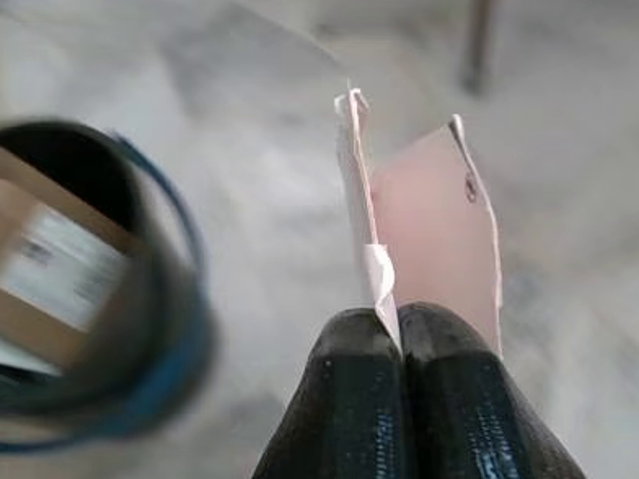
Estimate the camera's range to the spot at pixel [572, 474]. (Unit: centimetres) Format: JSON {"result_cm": 6.1}
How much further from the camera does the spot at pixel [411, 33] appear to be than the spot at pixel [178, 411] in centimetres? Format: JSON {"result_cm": 12.6}
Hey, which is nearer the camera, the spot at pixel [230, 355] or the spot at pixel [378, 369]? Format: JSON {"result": "spot at pixel [378, 369]"}
